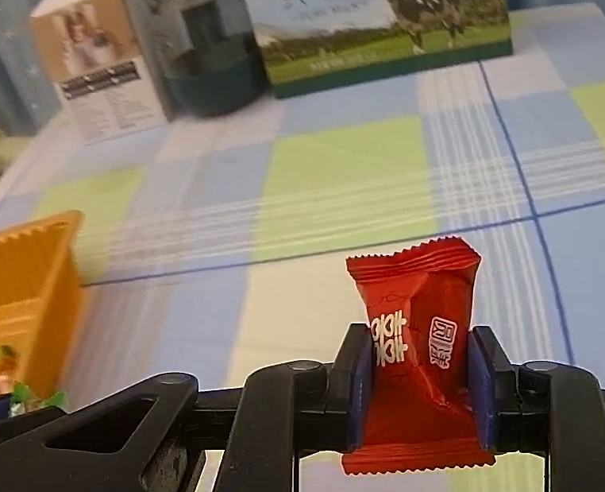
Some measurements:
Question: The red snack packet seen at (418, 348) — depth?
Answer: Roughly 130 millimetres.

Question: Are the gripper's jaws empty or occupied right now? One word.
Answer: Occupied

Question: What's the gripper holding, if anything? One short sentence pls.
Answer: It's holding a small red wrapped packet with white printing.

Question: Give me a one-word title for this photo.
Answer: Grasp

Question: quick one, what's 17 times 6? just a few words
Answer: It's 102.

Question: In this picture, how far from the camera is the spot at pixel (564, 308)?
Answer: Roughly 348 millimetres.

